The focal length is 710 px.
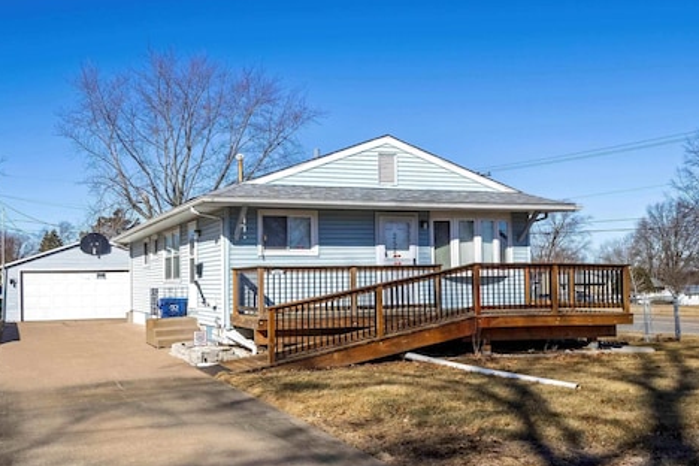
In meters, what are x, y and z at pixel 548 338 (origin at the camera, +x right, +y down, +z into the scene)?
(3.66, 1.95, 13.37)

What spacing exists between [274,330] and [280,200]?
3.45 metres

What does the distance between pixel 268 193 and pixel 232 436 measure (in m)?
7.91

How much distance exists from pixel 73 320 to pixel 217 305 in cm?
1516

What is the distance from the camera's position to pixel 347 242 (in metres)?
15.2

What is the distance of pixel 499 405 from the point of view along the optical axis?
8048mm

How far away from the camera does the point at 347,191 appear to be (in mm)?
15323

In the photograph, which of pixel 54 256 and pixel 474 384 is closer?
pixel 474 384

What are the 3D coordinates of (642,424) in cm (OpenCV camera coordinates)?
(287, 188, 712)

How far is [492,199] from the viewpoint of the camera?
15.9 metres

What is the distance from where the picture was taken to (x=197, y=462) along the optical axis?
5916 millimetres

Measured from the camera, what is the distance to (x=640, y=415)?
7540mm

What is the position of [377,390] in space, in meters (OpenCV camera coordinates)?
(0.35, 1.98, 8.94)

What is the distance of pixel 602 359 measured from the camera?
12679 mm

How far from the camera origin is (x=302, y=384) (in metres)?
9.66

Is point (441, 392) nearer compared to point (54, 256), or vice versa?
point (441, 392)

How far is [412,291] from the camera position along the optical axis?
44.8 ft

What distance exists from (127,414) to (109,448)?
5.63ft

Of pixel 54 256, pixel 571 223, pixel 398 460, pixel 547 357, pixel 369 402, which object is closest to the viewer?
pixel 398 460

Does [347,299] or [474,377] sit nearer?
[474,377]

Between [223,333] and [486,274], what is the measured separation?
227 inches

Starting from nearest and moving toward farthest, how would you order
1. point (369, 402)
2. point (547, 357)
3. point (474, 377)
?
point (369, 402), point (474, 377), point (547, 357)

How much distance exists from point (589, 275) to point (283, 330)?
583 centimetres
